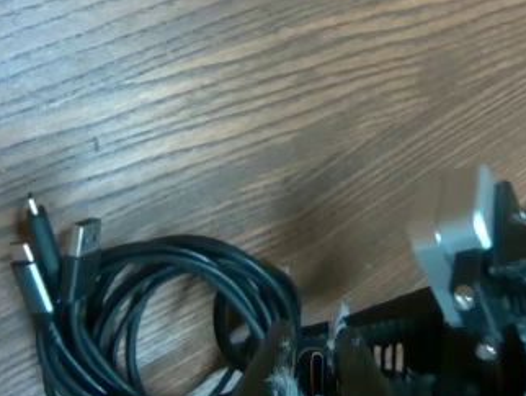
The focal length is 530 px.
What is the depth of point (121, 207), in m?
0.240
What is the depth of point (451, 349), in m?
0.193
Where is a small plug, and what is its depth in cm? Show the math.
Location: (23, 267)
Opposite edges: (15, 244), (43, 312)
Apparent span = sqrt((43 - 15)^2 + (312 - 244)^2) = 74 px
Physical span ≈ 3.0 cm
Depth = focal length * physical span / apparent span = 530 * 3.0 / 74 = 21.5 cm
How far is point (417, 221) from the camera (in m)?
0.169
